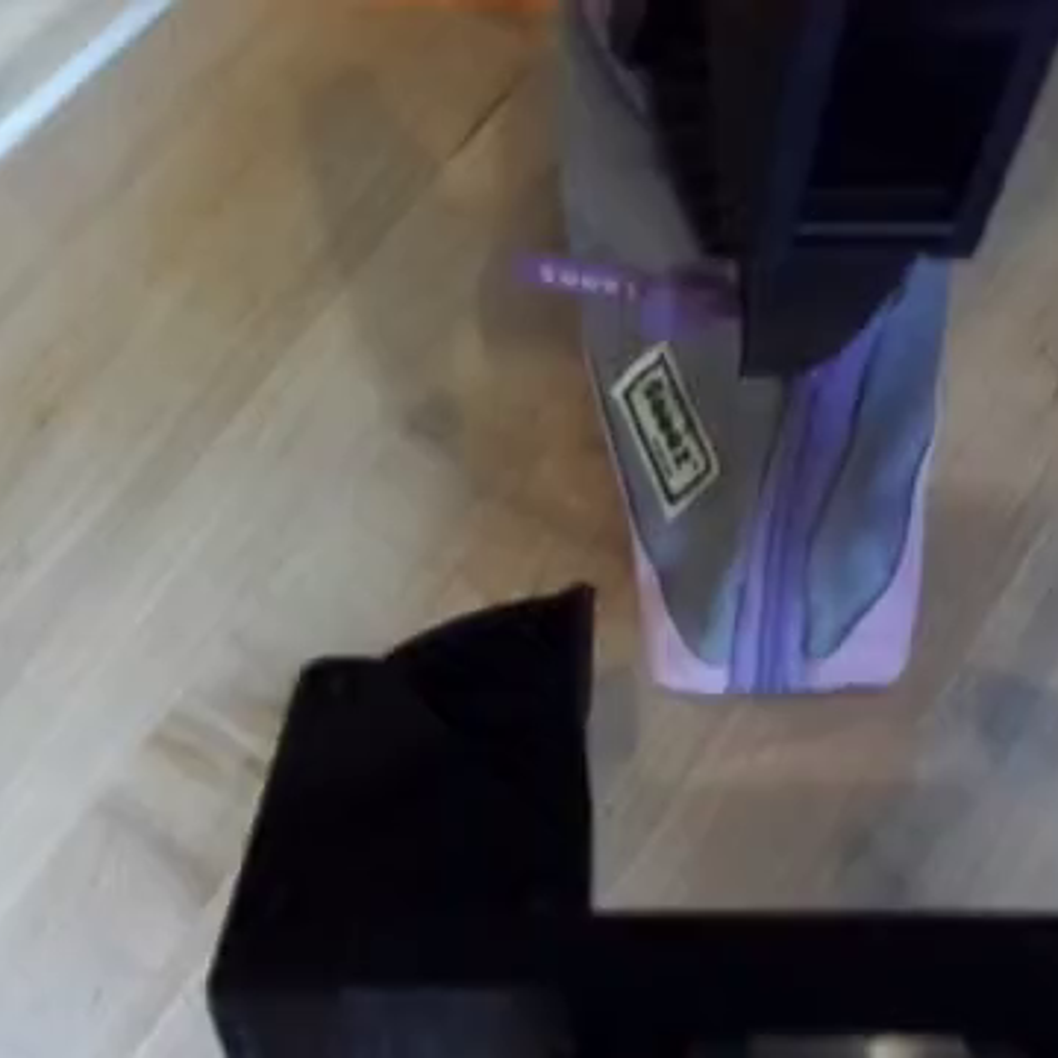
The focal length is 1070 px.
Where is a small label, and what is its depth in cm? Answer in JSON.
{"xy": [648, 392], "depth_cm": 25.6}
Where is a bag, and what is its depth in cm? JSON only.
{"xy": [771, 465], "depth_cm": 24.6}
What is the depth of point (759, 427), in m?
0.244
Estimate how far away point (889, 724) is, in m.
0.300
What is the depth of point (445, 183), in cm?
36.4
